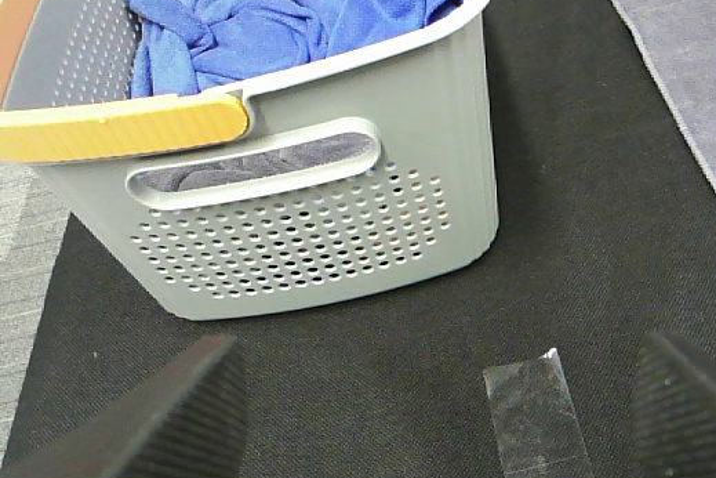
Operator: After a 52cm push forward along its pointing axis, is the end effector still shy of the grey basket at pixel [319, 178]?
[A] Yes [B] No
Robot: B
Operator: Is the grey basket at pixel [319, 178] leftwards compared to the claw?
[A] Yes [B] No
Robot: A
